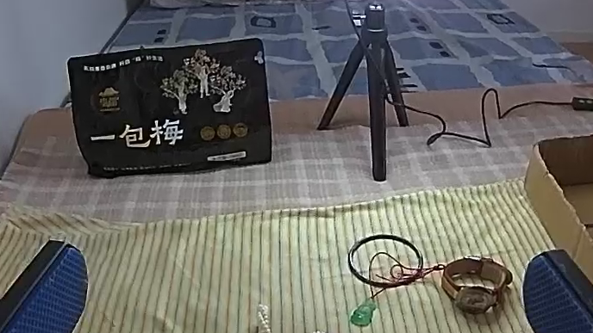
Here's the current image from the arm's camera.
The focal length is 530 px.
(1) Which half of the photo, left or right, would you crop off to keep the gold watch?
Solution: left
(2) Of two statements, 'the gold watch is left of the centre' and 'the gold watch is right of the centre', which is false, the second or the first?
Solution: the first
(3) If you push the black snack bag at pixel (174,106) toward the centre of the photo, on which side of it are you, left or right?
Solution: left
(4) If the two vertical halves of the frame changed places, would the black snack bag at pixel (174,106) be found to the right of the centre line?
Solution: yes
